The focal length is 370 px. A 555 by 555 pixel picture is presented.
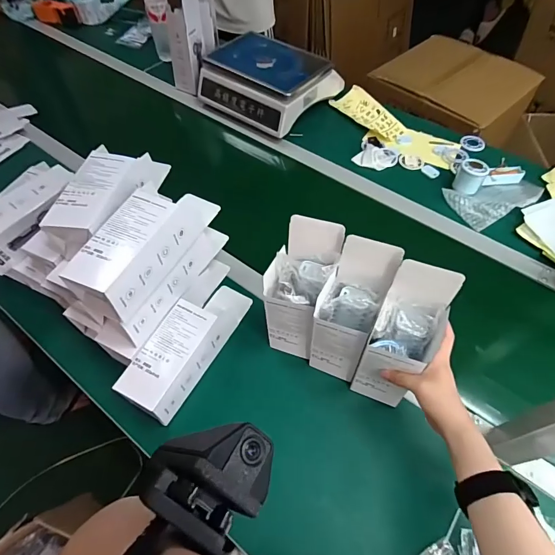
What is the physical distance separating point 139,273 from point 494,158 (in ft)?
2.808

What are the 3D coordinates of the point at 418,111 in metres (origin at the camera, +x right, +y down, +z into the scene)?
(0.409, -0.482, 1.078)

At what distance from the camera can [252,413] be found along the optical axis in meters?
0.574

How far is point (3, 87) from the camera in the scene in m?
1.442

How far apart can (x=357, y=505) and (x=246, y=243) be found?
97.9 centimetres

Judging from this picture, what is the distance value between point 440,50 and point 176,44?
748mm

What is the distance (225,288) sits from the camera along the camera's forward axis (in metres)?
0.685

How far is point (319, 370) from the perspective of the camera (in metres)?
0.591

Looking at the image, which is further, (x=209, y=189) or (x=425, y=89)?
(x=209, y=189)

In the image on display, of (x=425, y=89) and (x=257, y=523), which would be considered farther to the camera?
(x=425, y=89)

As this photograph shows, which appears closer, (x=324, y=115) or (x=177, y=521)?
(x=177, y=521)

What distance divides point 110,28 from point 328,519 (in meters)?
1.494

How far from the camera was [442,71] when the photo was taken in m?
1.065

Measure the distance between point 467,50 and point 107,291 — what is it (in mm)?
1179

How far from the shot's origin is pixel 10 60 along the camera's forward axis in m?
1.419

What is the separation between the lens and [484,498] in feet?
1.216

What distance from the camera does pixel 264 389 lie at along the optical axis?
23.13 inches

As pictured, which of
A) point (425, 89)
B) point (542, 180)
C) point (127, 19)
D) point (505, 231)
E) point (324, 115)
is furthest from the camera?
point (127, 19)

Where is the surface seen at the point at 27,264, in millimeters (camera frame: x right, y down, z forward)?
(-417, -22, 619)

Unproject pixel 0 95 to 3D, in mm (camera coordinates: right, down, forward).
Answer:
(-1081, -709, 1447)

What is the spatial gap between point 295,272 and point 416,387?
205 mm

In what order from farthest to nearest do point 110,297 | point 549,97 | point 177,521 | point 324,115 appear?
point 549,97 → point 324,115 → point 110,297 → point 177,521

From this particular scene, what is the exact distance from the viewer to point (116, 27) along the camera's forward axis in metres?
1.228
